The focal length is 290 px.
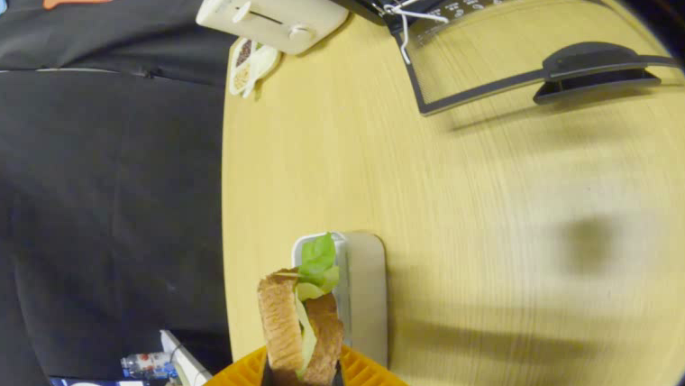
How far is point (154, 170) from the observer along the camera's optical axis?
0.749 metres

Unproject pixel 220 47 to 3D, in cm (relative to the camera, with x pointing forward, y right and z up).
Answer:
(65.4, -31.0, 48.0)

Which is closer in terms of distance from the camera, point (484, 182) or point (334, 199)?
point (484, 182)

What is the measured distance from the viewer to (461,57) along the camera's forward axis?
0.713 ft

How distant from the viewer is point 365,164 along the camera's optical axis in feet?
0.899

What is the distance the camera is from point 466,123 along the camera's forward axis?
0.211 meters

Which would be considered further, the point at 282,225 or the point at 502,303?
the point at 282,225

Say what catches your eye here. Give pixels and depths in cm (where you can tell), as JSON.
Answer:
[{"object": "white tray", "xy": [362, 292], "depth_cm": 19.7}, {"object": "small dish", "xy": [251, 67], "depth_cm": 44.3}, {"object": "wooden table", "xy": [530, 265], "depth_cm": 15.6}, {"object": "white pop-up toaster", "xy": [269, 8]}]

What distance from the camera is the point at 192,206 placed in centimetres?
84.0

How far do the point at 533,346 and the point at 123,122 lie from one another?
1.006 meters

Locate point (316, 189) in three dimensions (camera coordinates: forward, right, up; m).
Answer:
(0.312, -0.027, 0.004)

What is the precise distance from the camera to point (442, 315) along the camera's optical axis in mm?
187

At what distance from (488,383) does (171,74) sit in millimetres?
993

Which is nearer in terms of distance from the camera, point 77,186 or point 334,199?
point 334,199

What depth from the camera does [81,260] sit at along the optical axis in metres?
0.602

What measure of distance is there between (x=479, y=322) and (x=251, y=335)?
12.20 inches

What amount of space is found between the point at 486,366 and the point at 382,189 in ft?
0.612

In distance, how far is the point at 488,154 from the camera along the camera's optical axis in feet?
0.639
